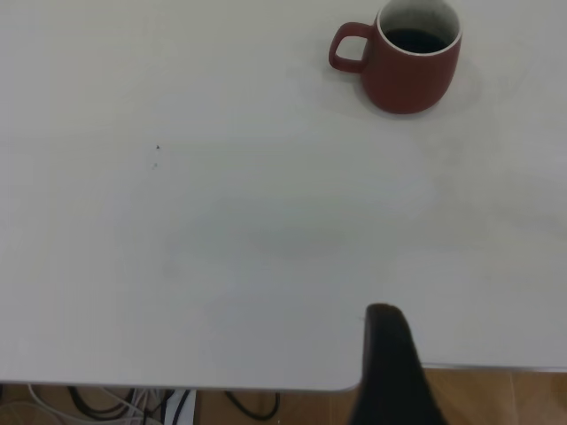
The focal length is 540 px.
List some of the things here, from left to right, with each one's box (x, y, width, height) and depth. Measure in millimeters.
- black cable: [67, 386, 68, 35]; 1235 mm
- white cable: [127, 389, 17, 28]; 1219 mm
- red mug: [329, 0, 133, 113]; 501 mm

